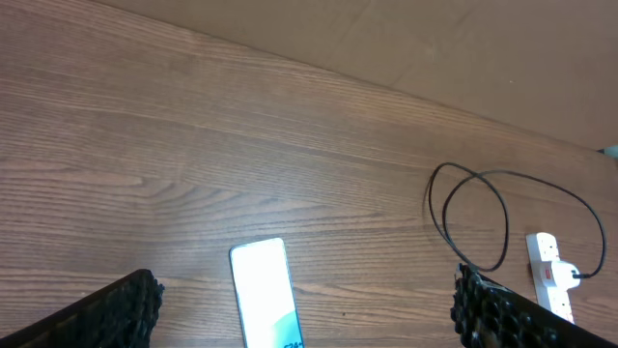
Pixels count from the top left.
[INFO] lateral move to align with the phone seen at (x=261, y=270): 0.066 meters left
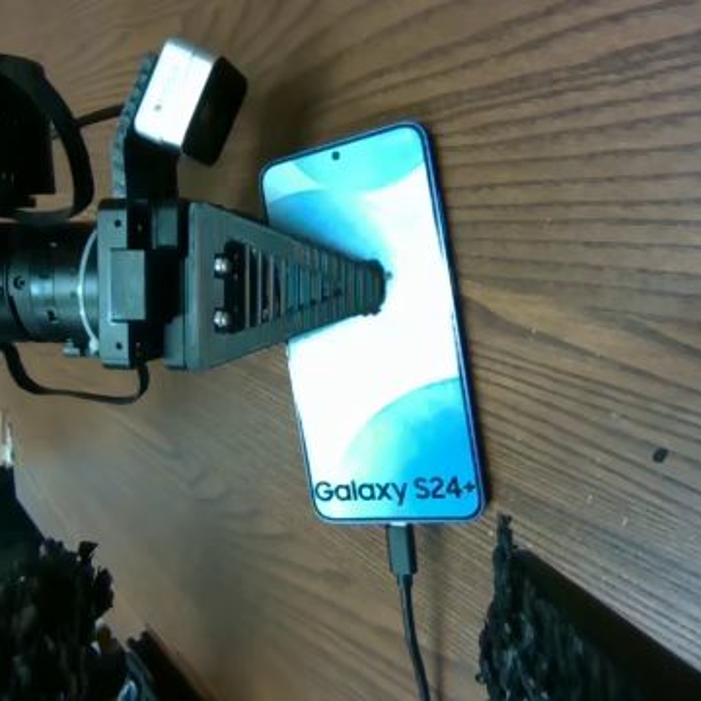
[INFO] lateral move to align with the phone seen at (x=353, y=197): 0.022 meters right
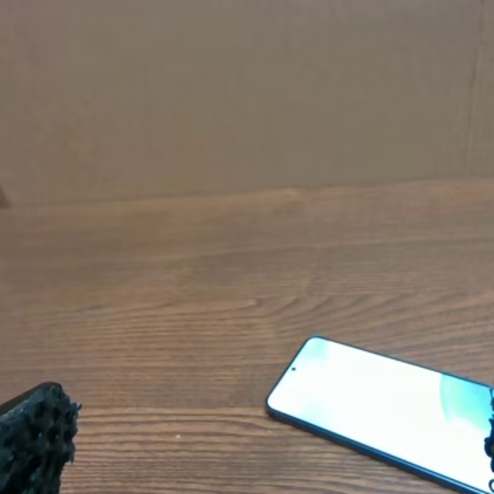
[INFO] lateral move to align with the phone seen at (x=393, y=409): 0.068 meters right
